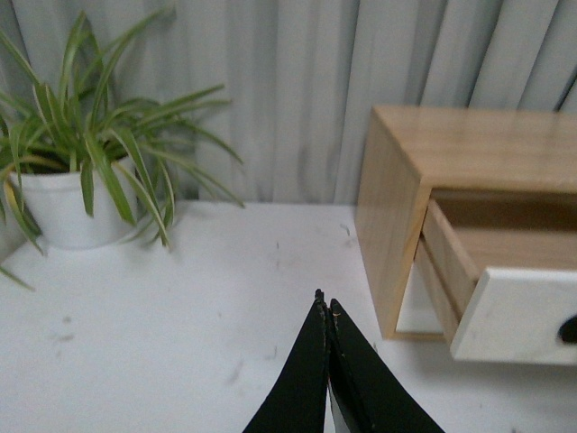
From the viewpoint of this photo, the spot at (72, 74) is 55.4cm away.
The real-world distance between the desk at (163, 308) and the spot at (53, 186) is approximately 21.9cm.
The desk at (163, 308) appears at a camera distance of 45.5cm.
